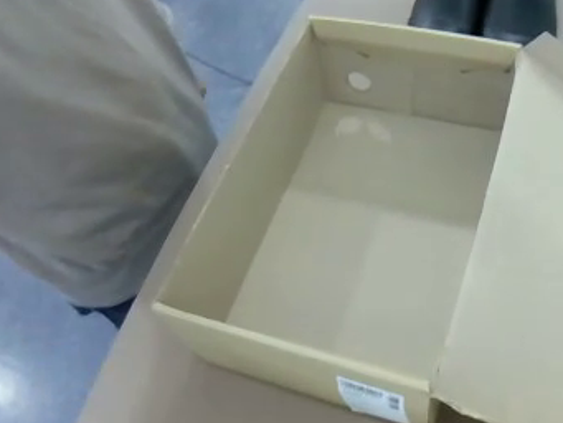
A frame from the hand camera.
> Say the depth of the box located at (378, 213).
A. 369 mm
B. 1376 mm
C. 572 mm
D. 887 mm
C. 572 mm
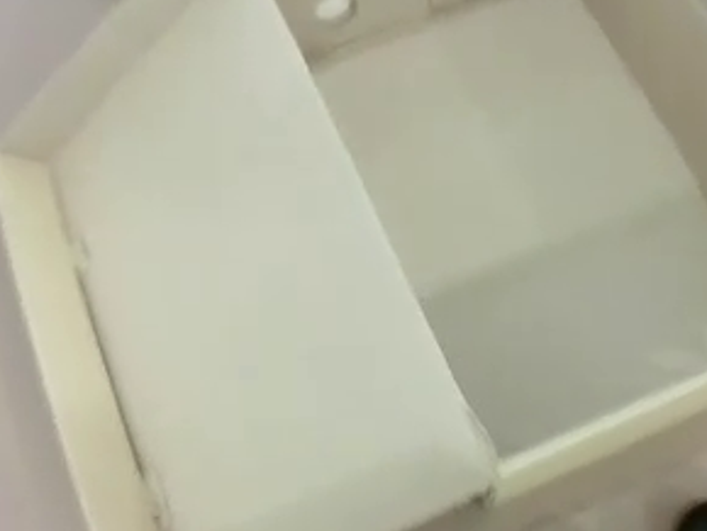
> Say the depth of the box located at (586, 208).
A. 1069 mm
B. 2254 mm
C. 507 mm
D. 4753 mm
C. 507 mm
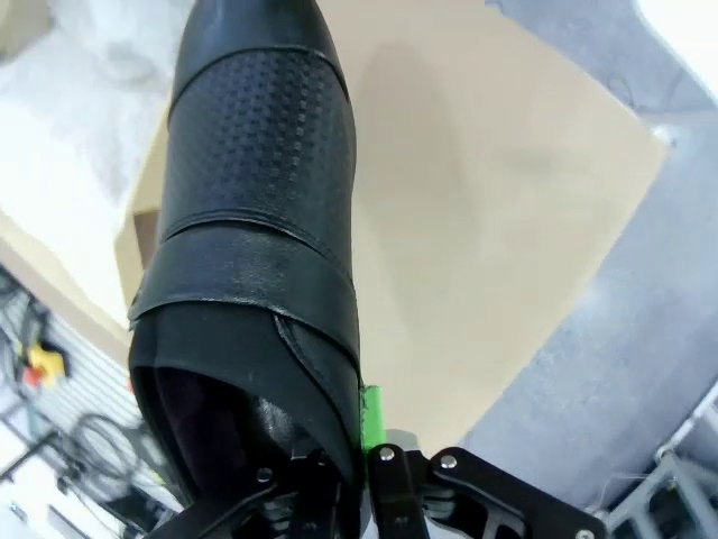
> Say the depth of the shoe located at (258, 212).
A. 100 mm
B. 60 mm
A. 100 mm
